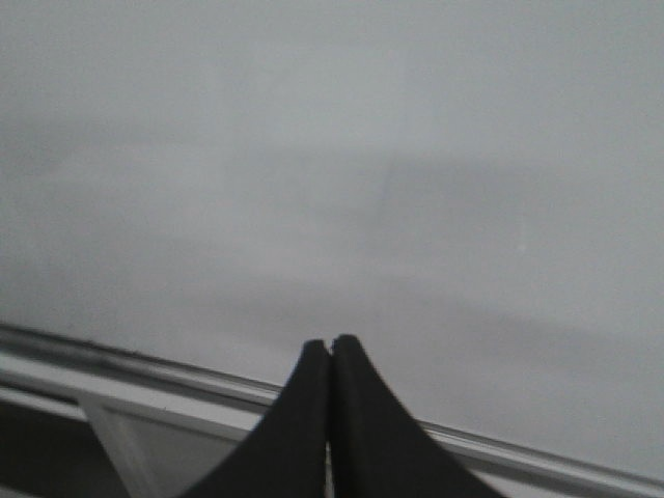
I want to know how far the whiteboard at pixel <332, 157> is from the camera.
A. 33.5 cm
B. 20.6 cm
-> B. 20.6 cm
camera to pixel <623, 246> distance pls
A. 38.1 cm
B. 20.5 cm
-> B. 20.5 cm
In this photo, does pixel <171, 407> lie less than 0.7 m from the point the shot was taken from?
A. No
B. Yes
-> B. Yes
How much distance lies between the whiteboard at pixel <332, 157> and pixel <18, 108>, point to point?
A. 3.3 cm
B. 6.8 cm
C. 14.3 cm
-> C. 14.3 cm
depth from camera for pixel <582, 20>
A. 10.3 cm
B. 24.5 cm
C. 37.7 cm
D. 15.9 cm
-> D. 15.9 cm
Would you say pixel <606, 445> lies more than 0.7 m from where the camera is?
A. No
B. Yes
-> A. No
